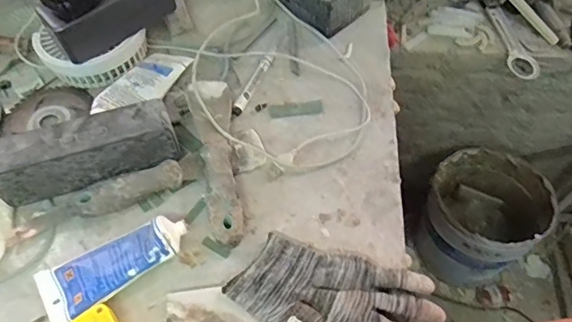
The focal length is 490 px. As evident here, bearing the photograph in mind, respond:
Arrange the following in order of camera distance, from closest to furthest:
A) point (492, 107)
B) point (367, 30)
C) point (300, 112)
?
1. point (300, 112)
2. point (367, 30)
3. point (492, 107)

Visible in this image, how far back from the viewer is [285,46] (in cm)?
57.8

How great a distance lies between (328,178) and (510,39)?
790mm

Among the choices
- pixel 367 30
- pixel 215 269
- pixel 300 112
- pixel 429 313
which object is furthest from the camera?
pixel 367 30

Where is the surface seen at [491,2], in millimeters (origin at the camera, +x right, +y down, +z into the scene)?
(475, -364, 1116)

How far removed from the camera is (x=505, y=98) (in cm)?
119.7

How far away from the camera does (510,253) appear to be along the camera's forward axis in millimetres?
1196

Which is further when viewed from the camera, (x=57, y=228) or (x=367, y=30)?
(x=367, y=30)

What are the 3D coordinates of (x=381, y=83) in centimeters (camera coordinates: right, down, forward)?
(10.8, -8.8, 55.0)

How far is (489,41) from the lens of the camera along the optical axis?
1066 mm

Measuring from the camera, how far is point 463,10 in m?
1.063

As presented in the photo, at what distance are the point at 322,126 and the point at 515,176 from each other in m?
1.025

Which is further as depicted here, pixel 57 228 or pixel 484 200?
pixel 484 200

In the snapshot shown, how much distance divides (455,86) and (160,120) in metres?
0.882

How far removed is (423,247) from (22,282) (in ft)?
3.782

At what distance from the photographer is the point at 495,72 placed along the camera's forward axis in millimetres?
1070

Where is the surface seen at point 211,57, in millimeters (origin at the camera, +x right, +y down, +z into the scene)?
(-87, -121, 572)

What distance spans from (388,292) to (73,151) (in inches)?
11.96

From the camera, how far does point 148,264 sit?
16.20 inches

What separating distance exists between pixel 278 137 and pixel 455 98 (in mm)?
816

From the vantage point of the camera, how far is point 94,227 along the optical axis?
46.7cm

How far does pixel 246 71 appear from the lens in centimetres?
56.4
